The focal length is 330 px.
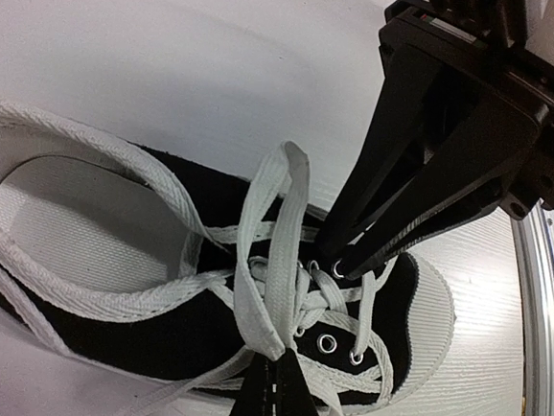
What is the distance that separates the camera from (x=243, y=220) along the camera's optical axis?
9.0 centimetres

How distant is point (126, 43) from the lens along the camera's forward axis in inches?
7.13

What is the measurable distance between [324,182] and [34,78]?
0.637 feet

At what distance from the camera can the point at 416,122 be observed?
0.326 ft

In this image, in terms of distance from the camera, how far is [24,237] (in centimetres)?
9.2

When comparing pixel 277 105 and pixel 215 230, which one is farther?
pixel 277 105

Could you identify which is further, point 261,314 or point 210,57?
point 210,57

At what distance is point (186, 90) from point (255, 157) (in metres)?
0.06

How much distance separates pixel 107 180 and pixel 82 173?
1.0 centimetres

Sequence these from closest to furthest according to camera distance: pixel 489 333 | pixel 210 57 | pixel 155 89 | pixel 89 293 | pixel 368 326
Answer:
pixel 89 293
pixel 368 326
pixel 155 89
pixel 210 57
pixel 489 333

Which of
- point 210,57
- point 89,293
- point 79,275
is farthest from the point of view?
point 210,57

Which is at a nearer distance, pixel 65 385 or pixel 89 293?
pixel 89 293

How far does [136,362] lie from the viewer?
8.2 centimetres

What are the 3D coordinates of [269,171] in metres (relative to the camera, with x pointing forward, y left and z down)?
(0.101, 0.002, -0.011)

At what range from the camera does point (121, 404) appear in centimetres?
11.4

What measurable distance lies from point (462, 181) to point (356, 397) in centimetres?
9.8

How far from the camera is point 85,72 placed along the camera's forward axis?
0.16m

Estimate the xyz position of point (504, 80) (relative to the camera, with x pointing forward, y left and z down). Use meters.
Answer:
(0.081, -0.073, -0.040)

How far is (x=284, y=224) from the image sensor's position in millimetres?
101

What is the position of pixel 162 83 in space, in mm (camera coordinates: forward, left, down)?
(182, 70, -76)

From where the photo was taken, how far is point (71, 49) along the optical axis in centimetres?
16.1

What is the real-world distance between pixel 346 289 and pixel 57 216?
118 millimetres

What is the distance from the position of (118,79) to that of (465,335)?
12.13 inches
